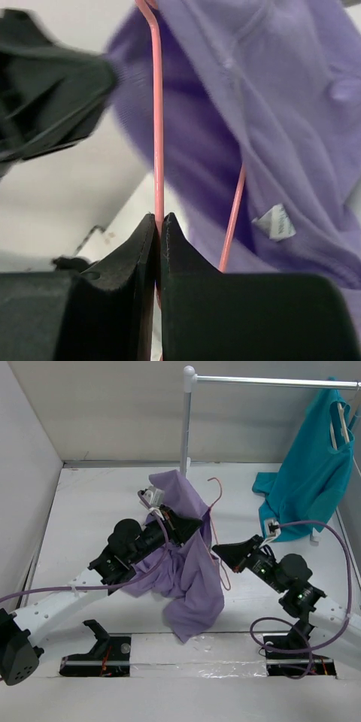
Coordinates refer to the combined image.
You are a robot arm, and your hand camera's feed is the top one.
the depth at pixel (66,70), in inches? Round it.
About 6 in.
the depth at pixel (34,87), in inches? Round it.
About 7 in.
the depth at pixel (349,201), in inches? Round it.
About 14 in.
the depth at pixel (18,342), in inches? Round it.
About 1 in.
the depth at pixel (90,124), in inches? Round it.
About 8 in.
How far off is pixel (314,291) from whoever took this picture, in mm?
About 33 mm.
